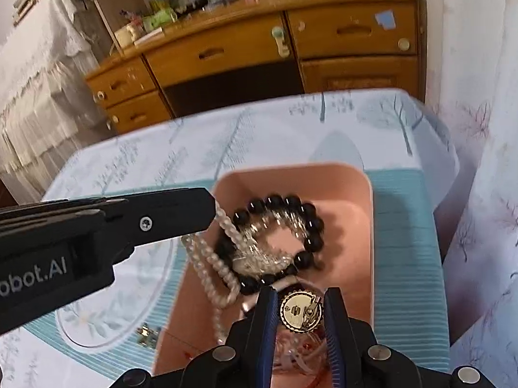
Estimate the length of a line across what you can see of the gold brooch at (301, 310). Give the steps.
Real size ≈ 1.8 cm
Endpoints: (301, 290), (301, 332)
Apparent size = 332 - 290 = 42 px
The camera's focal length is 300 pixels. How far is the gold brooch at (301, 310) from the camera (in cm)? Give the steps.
Depth = focal length * real size / apparent size = 300 * 1.8 / 42 = 12.9 cm
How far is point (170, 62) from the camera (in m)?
0.79
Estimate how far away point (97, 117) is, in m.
1.02
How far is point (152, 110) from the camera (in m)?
0.96
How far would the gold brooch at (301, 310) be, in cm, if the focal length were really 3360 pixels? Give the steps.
Depth = focal length * real size / apparent size = 3360 * 1.8 / 42 = 144.0 cm
